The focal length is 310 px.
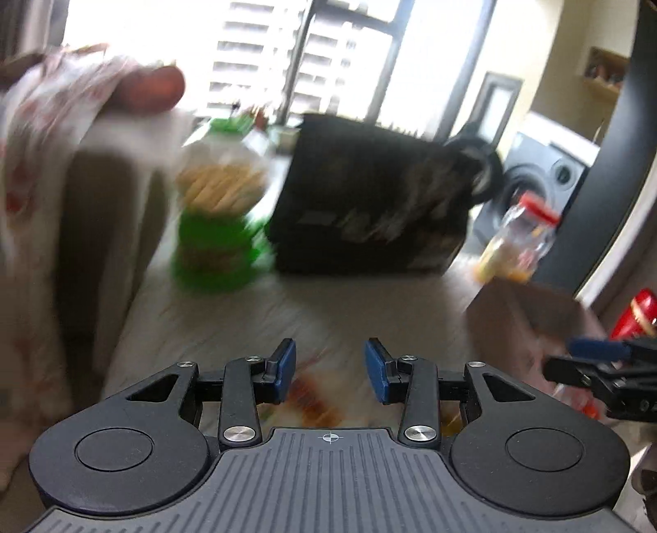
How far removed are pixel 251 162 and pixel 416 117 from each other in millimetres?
2538

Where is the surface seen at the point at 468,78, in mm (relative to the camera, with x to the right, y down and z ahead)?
(1144, -1566, 1961)

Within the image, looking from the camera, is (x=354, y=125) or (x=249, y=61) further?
(x=249, y=61)

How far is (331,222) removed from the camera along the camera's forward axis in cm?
28.0

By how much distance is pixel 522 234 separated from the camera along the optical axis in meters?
0.34

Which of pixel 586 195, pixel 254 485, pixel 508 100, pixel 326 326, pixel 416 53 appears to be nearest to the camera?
pixel 254 485

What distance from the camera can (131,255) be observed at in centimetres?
21.5

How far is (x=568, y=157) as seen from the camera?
1.20 metres

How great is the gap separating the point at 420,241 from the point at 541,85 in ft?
6.56

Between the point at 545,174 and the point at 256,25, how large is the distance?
214.2cm

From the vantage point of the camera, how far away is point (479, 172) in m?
0.33

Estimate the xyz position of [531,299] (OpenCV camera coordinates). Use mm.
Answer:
(249, 37, 314)

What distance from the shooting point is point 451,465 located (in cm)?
4.9

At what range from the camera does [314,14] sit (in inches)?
62.17

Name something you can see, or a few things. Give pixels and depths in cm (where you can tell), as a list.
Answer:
- black box [370, 213]: 29.0 cm
- draped chair [62, 164]
- blurred snack wrapper [312, 400]: 21.1 cm
- red-lidded clear jar [518, 242]
- brown cardboard box [522, 316]

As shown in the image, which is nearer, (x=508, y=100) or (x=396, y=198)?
(x=396, y=198)

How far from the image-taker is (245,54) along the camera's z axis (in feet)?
5.79

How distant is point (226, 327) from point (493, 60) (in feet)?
8.55
